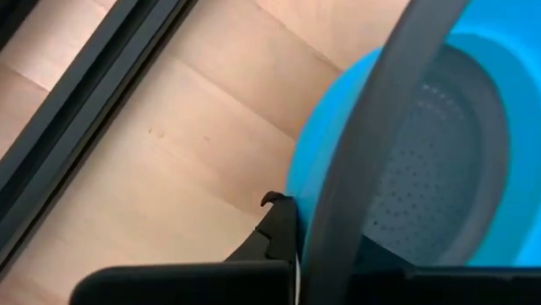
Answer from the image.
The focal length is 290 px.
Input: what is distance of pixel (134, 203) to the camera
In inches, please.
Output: Approximately 6 in
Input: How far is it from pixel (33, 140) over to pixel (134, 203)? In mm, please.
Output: Approximately 51 mm
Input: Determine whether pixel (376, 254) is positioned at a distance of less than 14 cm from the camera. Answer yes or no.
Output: Yes
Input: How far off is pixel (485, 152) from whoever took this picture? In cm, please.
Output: Approximately 17 cm
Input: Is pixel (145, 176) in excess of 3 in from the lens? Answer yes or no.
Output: Yes
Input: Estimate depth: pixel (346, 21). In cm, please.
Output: Approximately 16 cm
